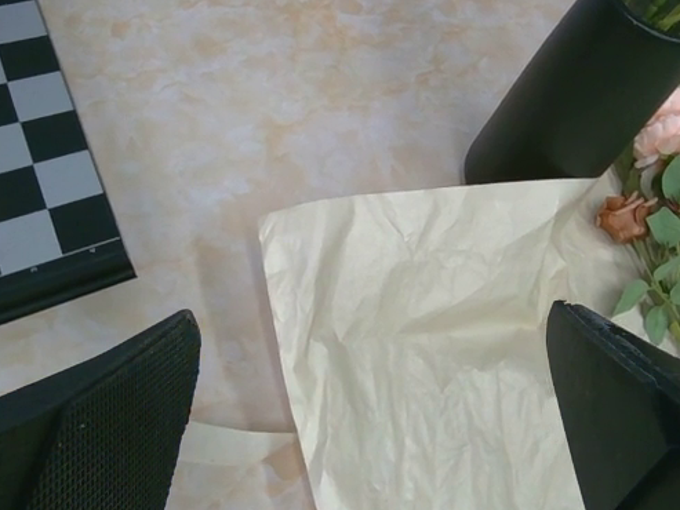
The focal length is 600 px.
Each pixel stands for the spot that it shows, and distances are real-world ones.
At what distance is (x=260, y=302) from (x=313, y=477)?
0.439 feet

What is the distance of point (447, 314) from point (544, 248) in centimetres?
8.4

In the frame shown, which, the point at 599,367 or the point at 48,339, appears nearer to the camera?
the point at 599,367

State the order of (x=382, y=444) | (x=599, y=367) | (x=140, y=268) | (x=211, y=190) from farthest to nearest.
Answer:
(x=211, y=190) > (x=140, y=268) > (x=382, y=444) > (x=599, y=367)

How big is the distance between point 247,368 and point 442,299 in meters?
0.140

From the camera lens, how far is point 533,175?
1.353ft

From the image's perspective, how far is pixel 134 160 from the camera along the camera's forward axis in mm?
464

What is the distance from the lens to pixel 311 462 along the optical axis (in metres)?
0.349

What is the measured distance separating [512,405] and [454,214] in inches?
5.48

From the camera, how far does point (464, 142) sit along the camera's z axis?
510 millimetres

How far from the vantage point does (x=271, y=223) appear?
14.28 inches

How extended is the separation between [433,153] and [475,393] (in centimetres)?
20.7

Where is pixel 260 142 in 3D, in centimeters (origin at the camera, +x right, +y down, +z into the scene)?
(-6.4, -9.1, 48.4)

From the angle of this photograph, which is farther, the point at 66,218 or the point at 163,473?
the point at 66,218

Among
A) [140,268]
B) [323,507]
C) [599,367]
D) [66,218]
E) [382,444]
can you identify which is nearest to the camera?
[599,367]

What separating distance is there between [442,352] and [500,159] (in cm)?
14.7

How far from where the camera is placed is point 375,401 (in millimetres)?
377

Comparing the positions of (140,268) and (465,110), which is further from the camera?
(465,110)

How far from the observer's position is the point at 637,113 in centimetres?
34.6

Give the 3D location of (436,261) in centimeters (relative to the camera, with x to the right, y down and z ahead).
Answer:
(6.3, 0.4, 38.7)

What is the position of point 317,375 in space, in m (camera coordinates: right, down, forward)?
(-0.013, 0.072, 0.359)

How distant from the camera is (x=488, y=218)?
0.390 metres

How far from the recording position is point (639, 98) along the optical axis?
1.089ft
